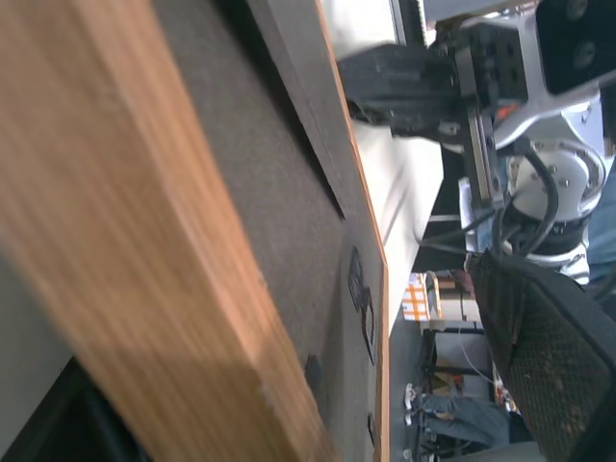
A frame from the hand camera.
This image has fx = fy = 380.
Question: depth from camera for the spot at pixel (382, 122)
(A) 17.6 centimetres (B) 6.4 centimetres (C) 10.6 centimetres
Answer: A

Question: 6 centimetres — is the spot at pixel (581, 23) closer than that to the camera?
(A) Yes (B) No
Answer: B

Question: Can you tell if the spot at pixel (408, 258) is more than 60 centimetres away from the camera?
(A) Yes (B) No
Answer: B

